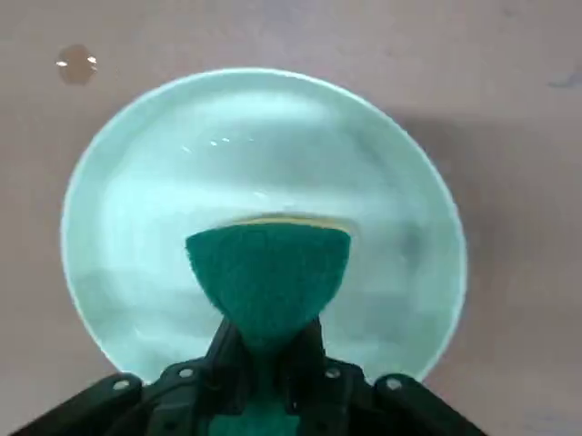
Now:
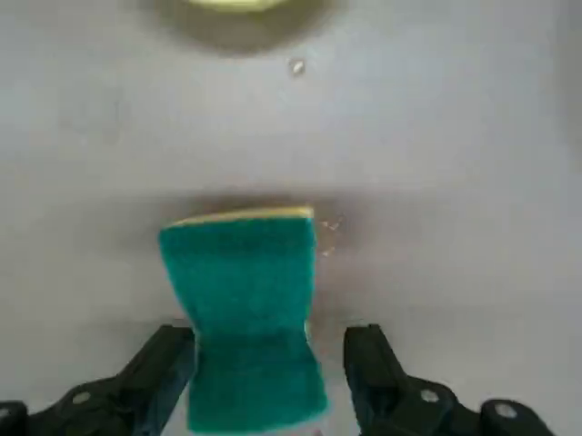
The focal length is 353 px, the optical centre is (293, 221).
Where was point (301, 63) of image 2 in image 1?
out of view
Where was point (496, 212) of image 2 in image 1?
[37, 361]
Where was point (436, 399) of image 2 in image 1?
on the gripper
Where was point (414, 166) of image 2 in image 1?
out of view
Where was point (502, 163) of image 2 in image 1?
[32, 327]
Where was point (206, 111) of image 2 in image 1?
out of view
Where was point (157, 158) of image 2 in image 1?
out of view
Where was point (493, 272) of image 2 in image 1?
[47, 401]
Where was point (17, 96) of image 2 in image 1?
out of view
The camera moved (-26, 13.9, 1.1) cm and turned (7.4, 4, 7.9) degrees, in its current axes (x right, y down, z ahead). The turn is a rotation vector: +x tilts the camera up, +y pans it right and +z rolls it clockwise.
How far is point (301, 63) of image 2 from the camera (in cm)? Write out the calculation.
Match in image 1: out of view, so can't triangulate
Depth by eye ~ 16.4 cm
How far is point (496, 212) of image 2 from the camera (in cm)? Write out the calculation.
Match in image 1: (37, 361)
Lens distortion: small
With the camera's turn undone = (37, 361) rotated by (-7.4, -4, -7.9) degrees = (5, 468)
Disparity in x = 5 - 496 = -491 px
Pixels from centre = 5 - 293 = -288 px
Depth = (focal length * move right - pixels from centre * move ahead) / disparity = (353 * (-26) - (-288) * 1.1) / (-491) = (-9178 - (-316.8)) / (-491) = -8861.2 / (-491) = 18.0 cm
